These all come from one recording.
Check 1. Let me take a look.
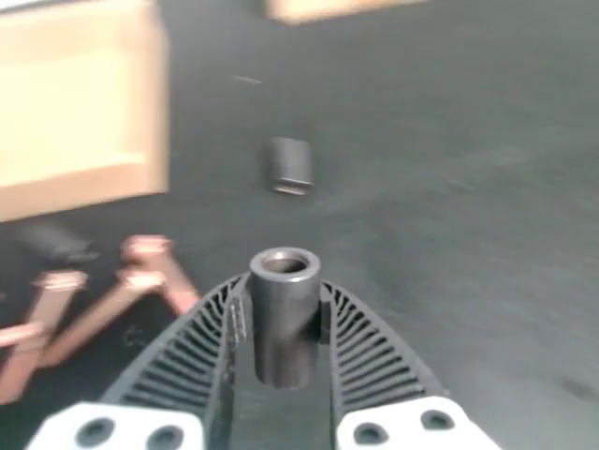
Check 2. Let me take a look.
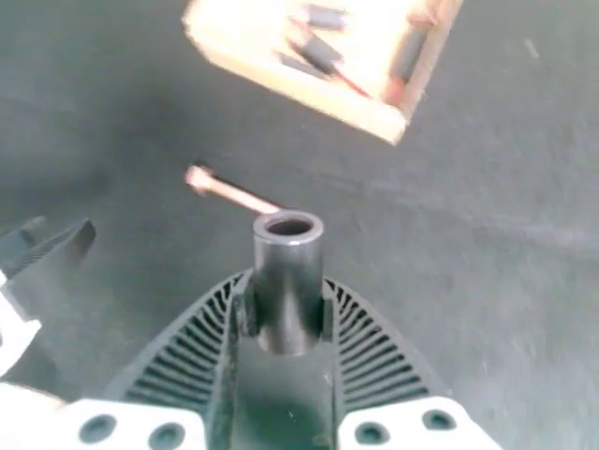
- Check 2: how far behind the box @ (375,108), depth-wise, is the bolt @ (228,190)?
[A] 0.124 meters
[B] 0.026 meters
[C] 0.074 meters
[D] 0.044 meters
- D
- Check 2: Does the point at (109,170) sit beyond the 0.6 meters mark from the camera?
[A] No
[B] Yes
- A
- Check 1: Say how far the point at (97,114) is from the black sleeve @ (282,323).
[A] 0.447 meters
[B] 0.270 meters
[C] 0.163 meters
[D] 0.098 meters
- B
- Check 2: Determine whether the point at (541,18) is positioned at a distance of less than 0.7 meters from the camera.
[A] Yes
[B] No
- A
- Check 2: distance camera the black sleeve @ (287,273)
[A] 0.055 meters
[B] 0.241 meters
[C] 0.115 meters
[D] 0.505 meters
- C
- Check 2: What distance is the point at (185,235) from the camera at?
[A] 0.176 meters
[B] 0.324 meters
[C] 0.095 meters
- B
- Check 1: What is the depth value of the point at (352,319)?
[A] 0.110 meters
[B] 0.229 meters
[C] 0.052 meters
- A
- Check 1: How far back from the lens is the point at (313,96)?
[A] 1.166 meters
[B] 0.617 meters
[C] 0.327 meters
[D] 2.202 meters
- C
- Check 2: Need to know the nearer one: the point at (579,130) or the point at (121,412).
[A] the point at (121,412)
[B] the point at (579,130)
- A
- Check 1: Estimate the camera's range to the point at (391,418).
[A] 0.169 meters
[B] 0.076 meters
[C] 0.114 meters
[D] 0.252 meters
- B
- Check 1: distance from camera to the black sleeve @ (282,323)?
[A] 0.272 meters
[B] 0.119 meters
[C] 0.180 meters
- B
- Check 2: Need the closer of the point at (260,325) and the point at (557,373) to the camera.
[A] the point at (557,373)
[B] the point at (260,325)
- B
